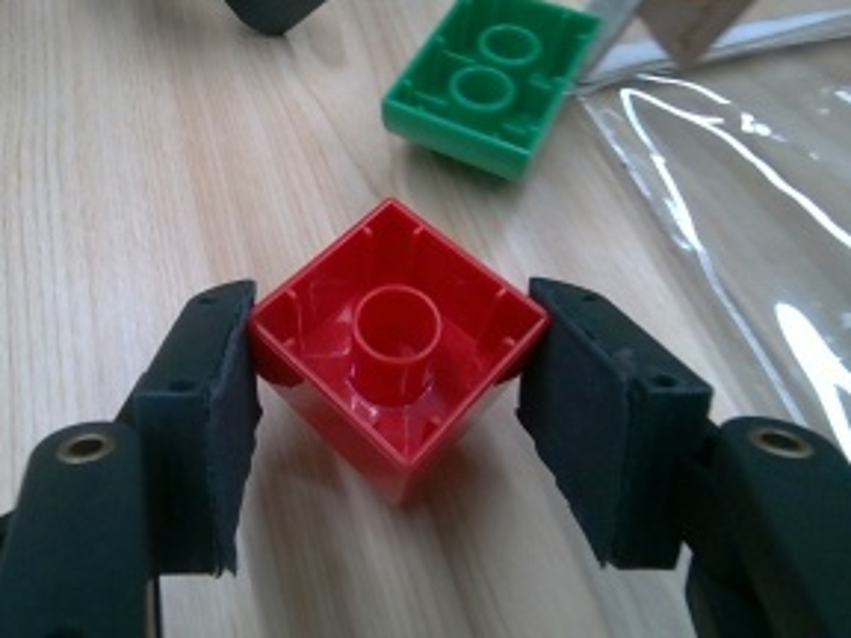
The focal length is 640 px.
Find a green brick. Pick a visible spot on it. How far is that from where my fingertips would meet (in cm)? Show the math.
Where the fingertips would meet: at (386, 333), depth ~ 11.2 cm
Green brick: at (474, 98), depth ~ 13.8 cm
Forward = object depth - fingertip depth = 13.8 - 11.2 = 2.6 cm
Right of the fingertips ~ 2.1 cm
Down from the fingertips ~ -4.8 cm
Straight-line distance = sqrt(forward**2 + right**2 + down**2) = sqrt(2.6**2 + 2.1**2 + (-4.8)**2) = 5.8 cm
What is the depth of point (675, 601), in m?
0.100
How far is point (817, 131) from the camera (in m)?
0.156
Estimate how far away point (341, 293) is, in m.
0.092
